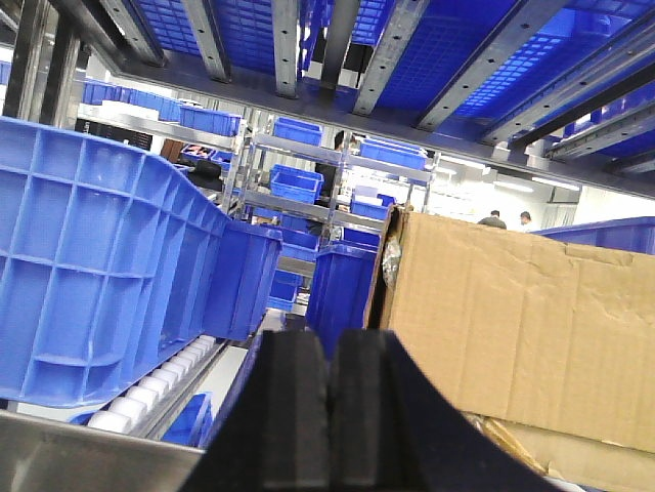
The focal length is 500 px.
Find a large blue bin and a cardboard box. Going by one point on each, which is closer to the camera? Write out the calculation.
Large blue bin: pixel (110, 238), depth ≈ 31.2 cm
Cardboard box: pixel (530, 328), depth ≈ 43.0 cm
Depths: 31.2 < 43.0
Closer to the camera: large blue bin
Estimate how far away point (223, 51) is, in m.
0.970
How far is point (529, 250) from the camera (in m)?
0.438
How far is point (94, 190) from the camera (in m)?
0.305
